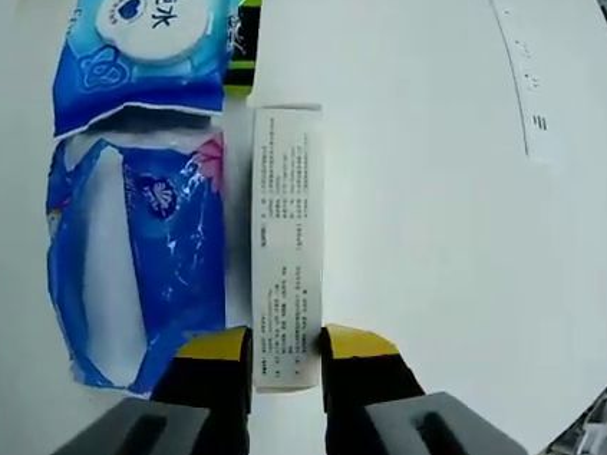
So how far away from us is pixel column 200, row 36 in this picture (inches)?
5.0
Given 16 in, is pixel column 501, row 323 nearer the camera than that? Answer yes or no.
Yes.
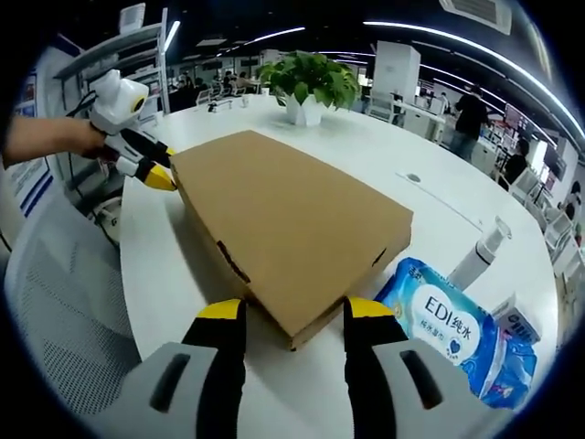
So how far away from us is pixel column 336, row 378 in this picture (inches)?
4.9
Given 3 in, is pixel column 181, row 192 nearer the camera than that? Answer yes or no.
No.
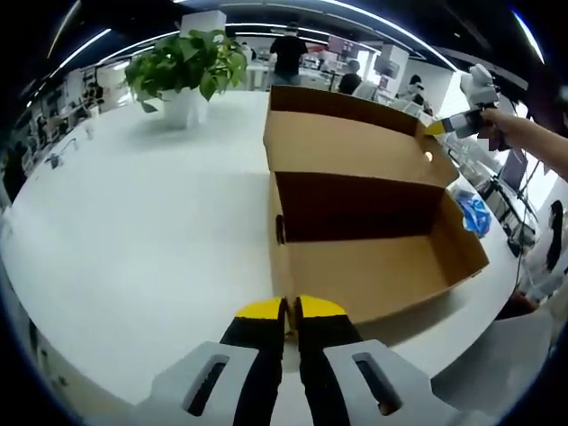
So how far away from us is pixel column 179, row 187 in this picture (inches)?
11.4
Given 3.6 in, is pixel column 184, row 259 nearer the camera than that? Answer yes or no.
No.
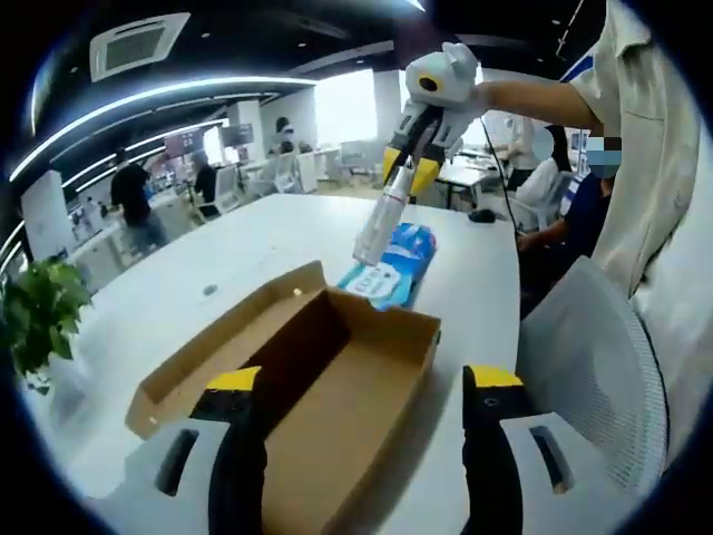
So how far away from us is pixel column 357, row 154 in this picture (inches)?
173.3
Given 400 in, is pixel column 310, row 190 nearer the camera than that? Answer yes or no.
Yes.
